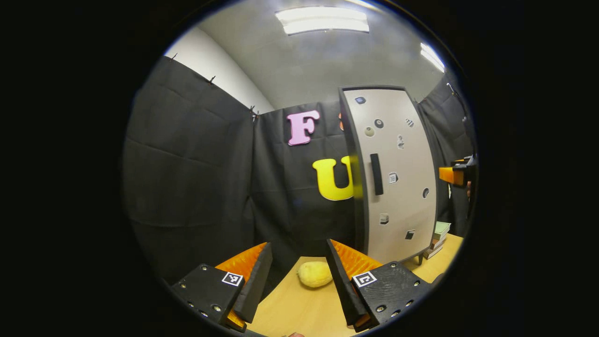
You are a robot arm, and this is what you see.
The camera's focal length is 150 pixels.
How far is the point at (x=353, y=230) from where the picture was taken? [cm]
~115.0 centimeters
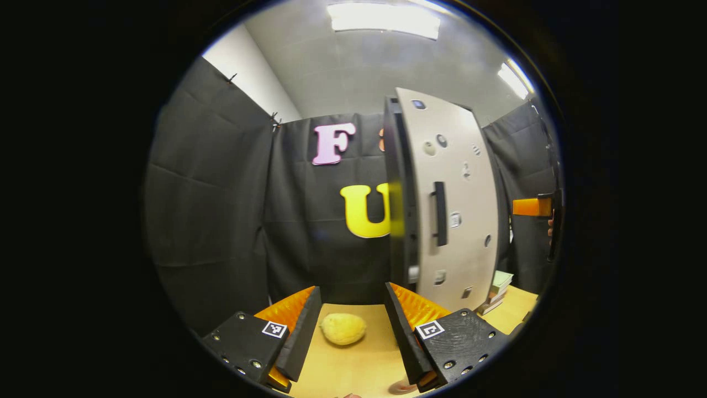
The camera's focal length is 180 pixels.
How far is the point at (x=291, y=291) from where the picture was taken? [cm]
~99.5 centimeters
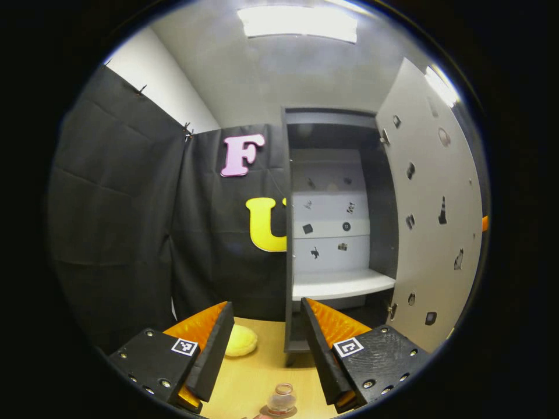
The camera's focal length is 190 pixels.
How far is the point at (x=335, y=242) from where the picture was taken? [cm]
~75.5 centimeters
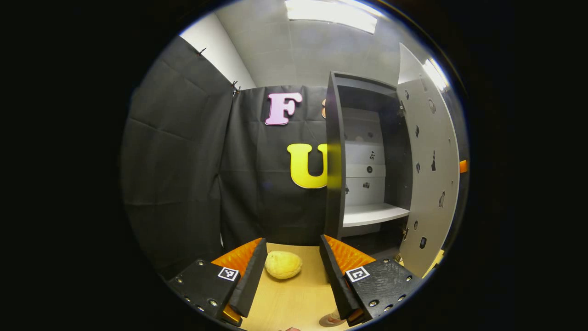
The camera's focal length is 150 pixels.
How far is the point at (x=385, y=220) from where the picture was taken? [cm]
~40.9 centimeters
